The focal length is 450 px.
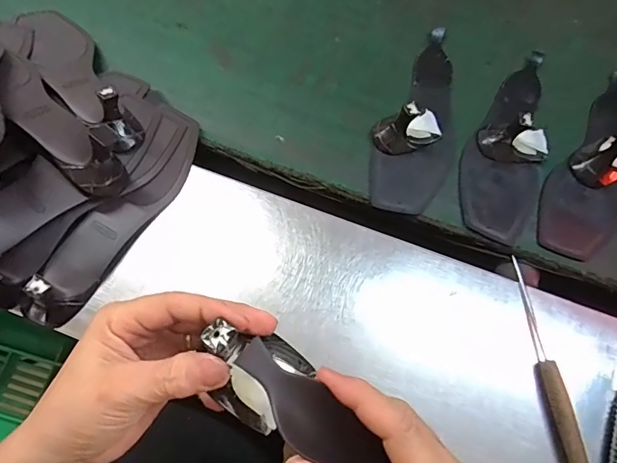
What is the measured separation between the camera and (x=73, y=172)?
404mm

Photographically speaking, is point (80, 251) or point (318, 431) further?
point (80, 251)

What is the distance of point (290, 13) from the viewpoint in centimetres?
56.7

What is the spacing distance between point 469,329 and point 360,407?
22.6 centimetres

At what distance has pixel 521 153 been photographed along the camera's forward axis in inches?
19.82

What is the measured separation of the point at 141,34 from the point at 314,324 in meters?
0.419

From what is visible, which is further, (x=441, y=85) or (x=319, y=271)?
(x=441, y=85)

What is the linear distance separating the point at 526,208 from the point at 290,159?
26.1 centimetres

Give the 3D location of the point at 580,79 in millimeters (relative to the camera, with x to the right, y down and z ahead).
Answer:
(339, -189, 554)

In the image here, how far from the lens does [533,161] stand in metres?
0.501

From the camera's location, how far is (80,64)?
0.489 metres

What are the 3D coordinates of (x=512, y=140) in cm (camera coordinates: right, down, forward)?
(22.6, -10.1, 49.4)

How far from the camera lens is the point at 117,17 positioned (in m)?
0.561

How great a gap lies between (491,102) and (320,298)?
321 millimetres

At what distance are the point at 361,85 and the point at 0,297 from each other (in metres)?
0.438

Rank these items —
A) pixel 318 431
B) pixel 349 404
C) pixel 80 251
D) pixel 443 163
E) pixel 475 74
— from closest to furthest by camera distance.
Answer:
pixel 349 404, pixel 318 431, pixel 80 251, pixel 443 163, pixel 475 74

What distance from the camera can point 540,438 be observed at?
381mm

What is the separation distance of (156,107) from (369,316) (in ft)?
1.054

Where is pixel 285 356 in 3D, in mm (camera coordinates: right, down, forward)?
(-13, 73, 261)

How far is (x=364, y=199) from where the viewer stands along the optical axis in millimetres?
479

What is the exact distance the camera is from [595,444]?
1.269 ft

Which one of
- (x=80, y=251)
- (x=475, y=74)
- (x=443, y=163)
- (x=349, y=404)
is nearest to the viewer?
(x=349, y=404)

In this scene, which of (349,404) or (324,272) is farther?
(324,272)
